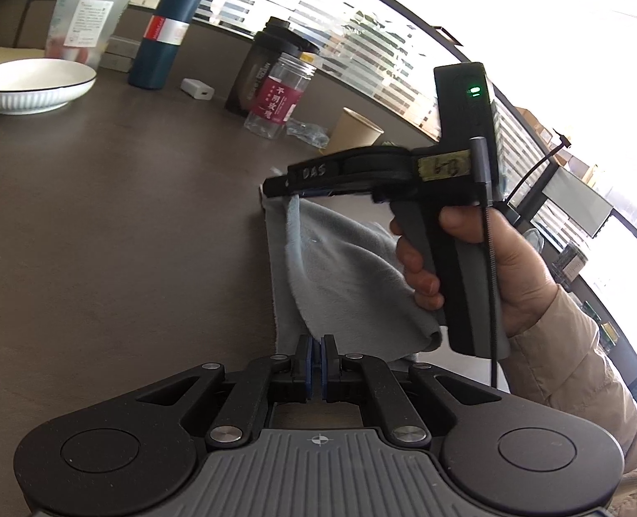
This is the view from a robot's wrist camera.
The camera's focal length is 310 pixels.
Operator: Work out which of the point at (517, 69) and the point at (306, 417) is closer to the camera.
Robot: point at (306, 417)
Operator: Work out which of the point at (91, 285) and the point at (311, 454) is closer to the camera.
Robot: point at (311, 454)
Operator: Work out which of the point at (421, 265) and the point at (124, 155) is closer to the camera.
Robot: point at (421, 265)
